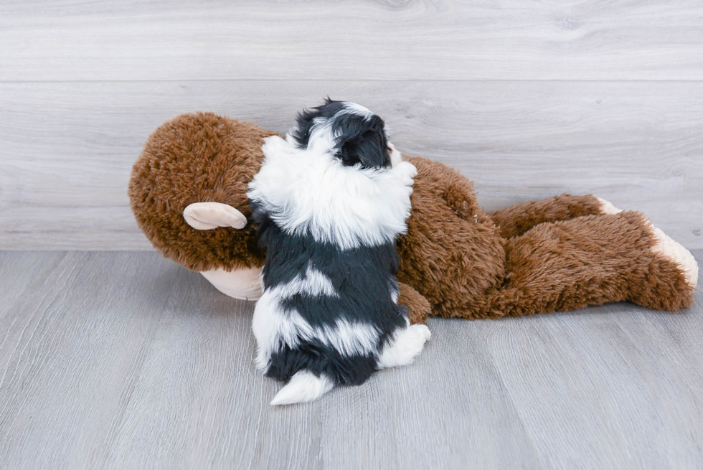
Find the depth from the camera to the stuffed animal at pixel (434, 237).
Maybe 76 cm.
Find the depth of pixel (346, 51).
Maybe 83 cm.
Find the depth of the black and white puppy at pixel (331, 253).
Maybe 69 cm.
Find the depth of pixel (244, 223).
Maybe 73 cm.
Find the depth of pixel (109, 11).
Maybe 82 cm.
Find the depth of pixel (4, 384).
Maybe 71 cm.
